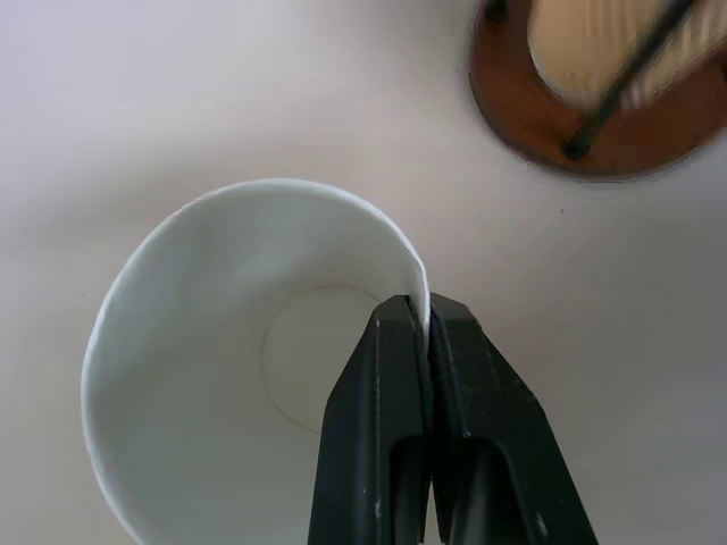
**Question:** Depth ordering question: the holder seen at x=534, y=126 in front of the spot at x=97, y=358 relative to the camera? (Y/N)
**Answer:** N

